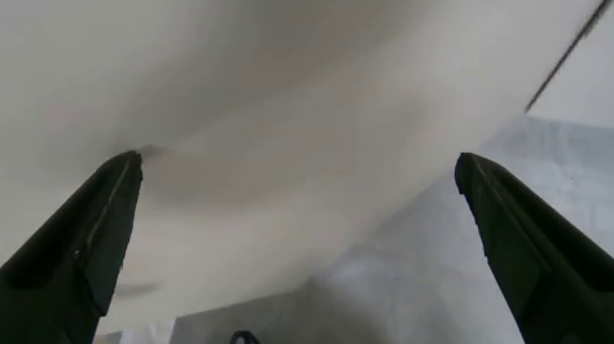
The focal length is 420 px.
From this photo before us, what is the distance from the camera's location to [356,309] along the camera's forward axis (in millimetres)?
692

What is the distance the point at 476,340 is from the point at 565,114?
34.1 cm

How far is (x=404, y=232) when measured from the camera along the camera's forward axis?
702 millimetres

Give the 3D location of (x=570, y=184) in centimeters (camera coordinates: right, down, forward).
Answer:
(38.7, 1.8, 66.1)

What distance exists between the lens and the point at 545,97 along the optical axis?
526 millimetres

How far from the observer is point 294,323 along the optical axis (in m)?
0.710

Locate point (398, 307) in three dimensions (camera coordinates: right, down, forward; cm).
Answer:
(14.1, 21.3, 67.9)

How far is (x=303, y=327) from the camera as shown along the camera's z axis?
27.75 inches

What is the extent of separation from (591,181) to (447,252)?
228mm

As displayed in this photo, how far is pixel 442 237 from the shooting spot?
2.252 ft

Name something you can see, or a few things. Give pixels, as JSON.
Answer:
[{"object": "white door panel", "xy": [246, 97]}]

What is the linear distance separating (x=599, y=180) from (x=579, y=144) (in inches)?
2.32

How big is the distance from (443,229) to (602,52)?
1.143 ft

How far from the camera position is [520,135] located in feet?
2.266

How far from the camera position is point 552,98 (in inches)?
20.67
